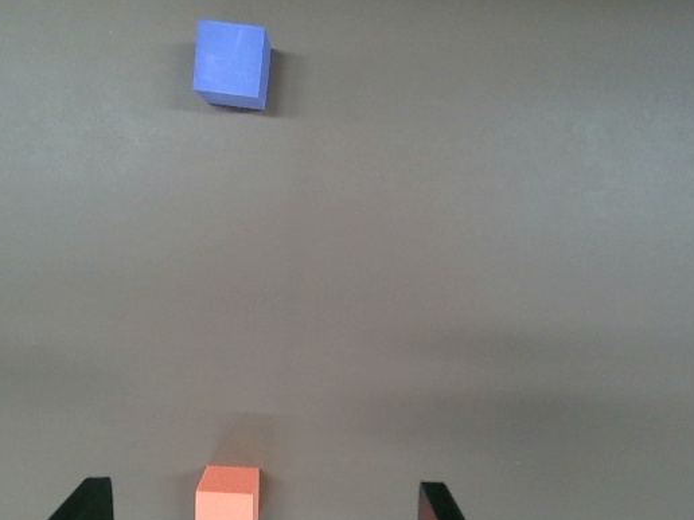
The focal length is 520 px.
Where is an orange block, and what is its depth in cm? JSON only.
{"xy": [226, 505], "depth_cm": 53.0}
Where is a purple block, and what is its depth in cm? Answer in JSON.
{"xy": [233, 65], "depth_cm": 45.2}
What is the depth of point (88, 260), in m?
0.545
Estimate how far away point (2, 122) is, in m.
0.523
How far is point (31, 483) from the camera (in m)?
0.588
